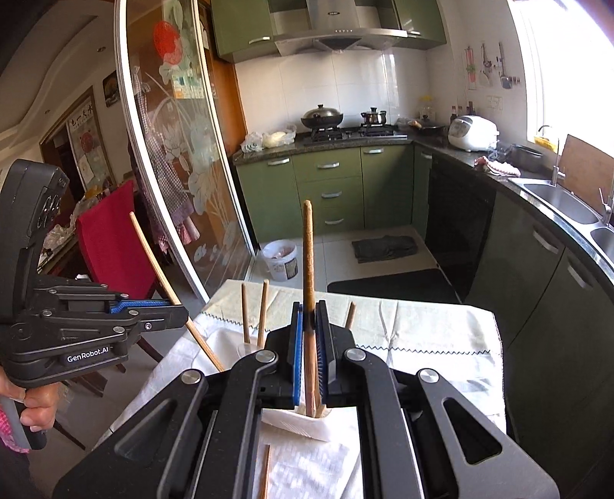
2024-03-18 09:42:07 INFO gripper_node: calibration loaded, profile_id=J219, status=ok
Say the depth of the darker chopstick at (308, 269). I need it in metres.
Answer:
About 0.14 m.
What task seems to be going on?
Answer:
Chopsticks are being picked up from or put into a white container using grippers.
In terms of distance from the camera, does the point at (144, 360) exceed the point at (217, 327)?
Answer:
Yes.
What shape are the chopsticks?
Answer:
They are long, thin, straight sticks.
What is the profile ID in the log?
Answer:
J219
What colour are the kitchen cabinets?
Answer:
Dark green
Quick one: depth of the point at (441, 223) (metres)?
Answer:
About 1.24 m.
